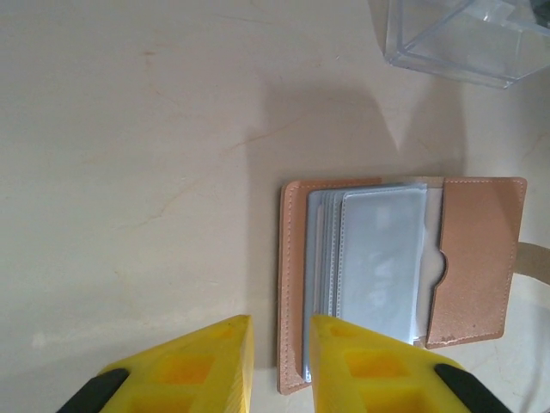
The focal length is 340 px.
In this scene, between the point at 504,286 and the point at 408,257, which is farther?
the point at 504,286

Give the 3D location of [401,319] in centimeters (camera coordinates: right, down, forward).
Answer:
(6.7, 6.0, 17.9)

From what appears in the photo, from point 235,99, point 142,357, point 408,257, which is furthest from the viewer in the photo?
point 408,257

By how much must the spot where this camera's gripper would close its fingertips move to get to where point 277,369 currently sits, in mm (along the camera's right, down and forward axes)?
(-1, 45, 71)

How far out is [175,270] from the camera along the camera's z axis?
0.436ft

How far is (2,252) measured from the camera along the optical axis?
10.6 cm

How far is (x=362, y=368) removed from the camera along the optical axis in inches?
2.86

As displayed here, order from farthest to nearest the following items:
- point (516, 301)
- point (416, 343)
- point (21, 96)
1. point (516, 301)
2. point (416, 343)
3. point (21, 96)

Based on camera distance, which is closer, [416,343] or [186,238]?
[186,238]

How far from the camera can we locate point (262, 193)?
14.5cm

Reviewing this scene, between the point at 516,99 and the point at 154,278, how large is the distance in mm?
245

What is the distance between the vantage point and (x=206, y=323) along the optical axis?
14.3 cm

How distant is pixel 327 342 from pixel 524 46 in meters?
0.244

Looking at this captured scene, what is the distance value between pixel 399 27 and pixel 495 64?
0.085 meters

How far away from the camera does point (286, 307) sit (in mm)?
154

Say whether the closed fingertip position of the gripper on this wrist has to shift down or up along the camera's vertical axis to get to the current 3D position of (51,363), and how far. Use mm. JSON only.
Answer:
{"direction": "down", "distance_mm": 20}

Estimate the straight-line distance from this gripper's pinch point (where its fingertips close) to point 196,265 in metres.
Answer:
0.056

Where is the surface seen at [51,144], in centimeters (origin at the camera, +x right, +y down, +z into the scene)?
(-7.2, -2.0, 10.7)

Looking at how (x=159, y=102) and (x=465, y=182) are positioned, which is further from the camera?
(x=465, y=182)

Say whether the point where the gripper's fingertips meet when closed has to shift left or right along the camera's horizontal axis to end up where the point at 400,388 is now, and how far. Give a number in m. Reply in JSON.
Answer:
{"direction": "right", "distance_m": 0.020}

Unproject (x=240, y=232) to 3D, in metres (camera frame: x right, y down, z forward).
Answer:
(-0.015, 0.011, 0.143)

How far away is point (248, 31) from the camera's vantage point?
0.429 ft

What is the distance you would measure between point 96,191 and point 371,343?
9.9 cm

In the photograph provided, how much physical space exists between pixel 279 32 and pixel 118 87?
67 millimetres

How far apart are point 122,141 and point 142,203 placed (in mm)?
23

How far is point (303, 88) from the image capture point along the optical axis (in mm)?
146

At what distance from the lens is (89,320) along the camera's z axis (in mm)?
121
